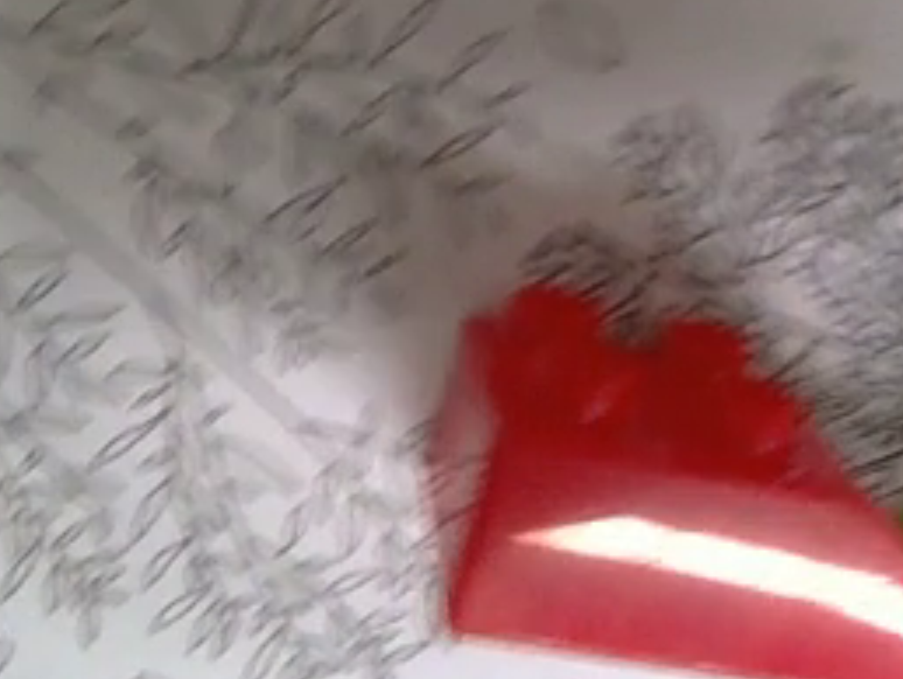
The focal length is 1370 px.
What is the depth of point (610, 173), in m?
0.141
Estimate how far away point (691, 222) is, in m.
0.144
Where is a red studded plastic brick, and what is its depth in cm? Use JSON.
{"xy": [645, 502], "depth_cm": 11.5}
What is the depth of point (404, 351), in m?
0.142
